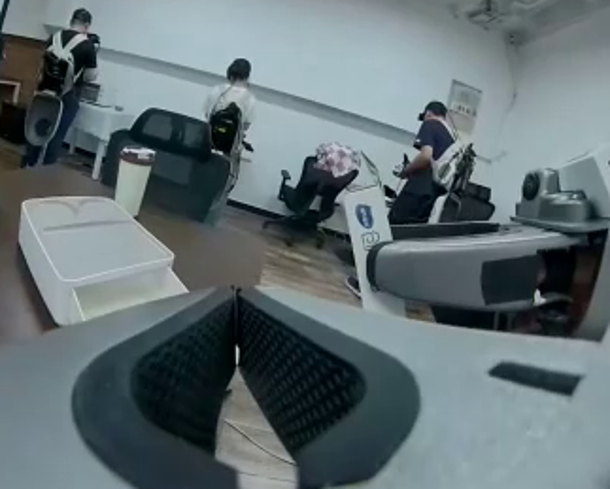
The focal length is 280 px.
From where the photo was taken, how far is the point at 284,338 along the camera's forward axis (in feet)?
0.292

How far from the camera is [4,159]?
174.8cm

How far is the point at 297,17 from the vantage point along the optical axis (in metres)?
2.396

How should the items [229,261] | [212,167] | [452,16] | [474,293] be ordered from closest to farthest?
[474,293]
[229,261]
[212,167]
[452,16]

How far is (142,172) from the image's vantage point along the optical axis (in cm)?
60.2

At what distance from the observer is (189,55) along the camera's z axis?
237.6cm

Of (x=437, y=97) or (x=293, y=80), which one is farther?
(x=437, y=97)

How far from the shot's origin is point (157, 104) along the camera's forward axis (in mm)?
2561

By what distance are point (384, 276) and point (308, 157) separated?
7.790 feet

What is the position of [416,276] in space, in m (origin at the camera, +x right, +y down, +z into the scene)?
(0.051, 0.016, 0.138)

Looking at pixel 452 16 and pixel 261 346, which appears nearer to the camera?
pixel 261 346

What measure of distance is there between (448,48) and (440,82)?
1.417 feet

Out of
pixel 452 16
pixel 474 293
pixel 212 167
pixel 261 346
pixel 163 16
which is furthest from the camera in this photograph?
pixel 452 16

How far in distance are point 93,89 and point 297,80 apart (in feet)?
7.507

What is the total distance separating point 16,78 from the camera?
189.8cm

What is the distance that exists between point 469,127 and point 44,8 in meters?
5.541

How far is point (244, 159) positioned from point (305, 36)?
4.954 ft

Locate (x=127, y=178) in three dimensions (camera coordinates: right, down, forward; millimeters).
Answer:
(-426, -141, 589)

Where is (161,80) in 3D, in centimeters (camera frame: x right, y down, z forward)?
(-153.0, -174.6, 245.5)

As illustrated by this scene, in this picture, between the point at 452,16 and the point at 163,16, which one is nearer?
the point at 163,16

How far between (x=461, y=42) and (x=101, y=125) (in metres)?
4.259

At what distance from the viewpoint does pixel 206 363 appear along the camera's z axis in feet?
0.315

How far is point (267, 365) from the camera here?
10.1 cm
